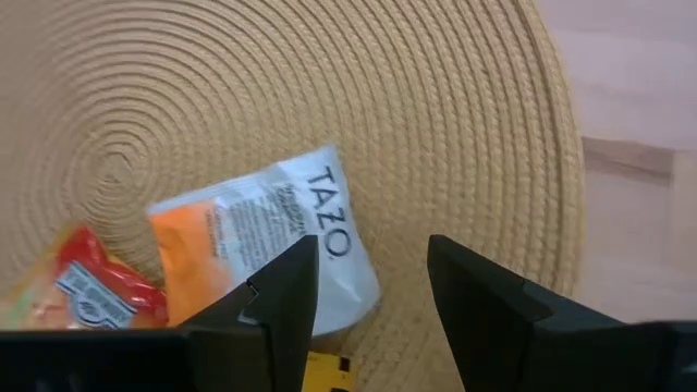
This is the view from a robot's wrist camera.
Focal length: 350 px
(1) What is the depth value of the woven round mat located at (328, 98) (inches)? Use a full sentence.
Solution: The camera is separated from the woven round mat located at (328, 98) by 5.8 inches.
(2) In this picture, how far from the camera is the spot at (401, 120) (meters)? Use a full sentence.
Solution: The camera sees the spot at (401, 120) at a depth of 0.143 meters.
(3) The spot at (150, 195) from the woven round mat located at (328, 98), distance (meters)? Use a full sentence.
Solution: A string stretched from the spot at (150, 195) to the woven round mat located at (328, 98) would measure 0.085 meters.
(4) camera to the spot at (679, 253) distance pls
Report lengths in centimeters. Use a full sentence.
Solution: Measured from the camera, the spot at (679, 253) is 12.7 centimeters away.
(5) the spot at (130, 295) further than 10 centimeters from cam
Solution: Yep.
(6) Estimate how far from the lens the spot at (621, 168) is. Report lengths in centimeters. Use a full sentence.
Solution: In camera coordinates, the spot at (621, 168) has a depth of 13.4 centimeters.
